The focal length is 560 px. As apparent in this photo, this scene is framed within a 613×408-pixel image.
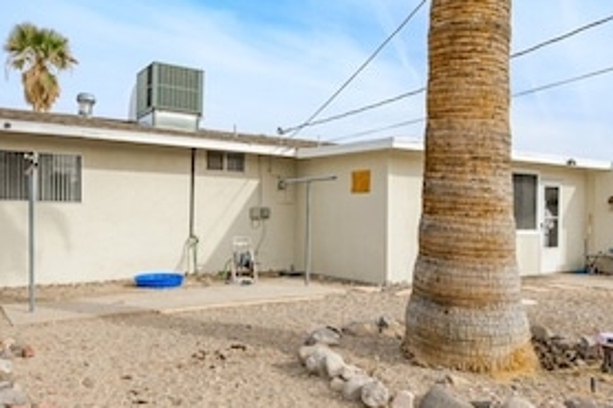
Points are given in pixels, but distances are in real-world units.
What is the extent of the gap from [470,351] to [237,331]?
3.09m

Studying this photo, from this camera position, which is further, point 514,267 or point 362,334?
point 362,334

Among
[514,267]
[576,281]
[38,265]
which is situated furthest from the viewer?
[576,281]

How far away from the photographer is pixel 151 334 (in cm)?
671

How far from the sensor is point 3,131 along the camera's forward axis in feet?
32.0

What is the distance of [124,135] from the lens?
10.6 metres

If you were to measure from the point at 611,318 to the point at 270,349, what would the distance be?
5263 millimetres

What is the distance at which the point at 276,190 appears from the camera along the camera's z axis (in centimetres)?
1327

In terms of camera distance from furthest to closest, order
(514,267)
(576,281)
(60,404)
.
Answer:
(576,281) → (514,267) → (60,404)

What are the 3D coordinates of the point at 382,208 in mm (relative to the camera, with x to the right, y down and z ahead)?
(1500, 132, 11267)

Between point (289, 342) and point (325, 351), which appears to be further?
point (289, 342)

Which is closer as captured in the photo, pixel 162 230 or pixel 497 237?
pixel 497 237

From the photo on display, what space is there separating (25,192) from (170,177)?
2.82 metres

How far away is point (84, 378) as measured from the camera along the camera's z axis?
4.91 meters

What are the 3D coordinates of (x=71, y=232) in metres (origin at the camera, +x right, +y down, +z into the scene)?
(-4.54, 0.59, 10.70)

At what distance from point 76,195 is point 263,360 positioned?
678cm

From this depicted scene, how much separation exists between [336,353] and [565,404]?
2031 millimetres

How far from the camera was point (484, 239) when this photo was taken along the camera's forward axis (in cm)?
496

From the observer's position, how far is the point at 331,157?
1253cm

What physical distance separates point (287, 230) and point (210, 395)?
8.91 m

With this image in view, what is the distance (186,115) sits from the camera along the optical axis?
1331 cm

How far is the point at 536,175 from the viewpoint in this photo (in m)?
13.6

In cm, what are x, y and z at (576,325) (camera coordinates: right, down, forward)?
(366, 168, 766)
